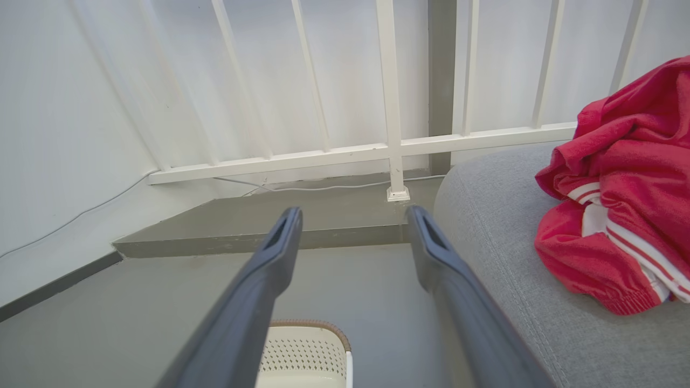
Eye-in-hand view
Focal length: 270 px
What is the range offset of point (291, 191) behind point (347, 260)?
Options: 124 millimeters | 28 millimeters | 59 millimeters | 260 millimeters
260 millimeters
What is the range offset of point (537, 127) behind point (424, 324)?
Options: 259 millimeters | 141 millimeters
141 millimeters
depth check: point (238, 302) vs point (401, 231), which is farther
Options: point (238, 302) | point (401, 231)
point (401, 231)
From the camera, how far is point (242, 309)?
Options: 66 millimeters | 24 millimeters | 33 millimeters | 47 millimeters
66 millimeters
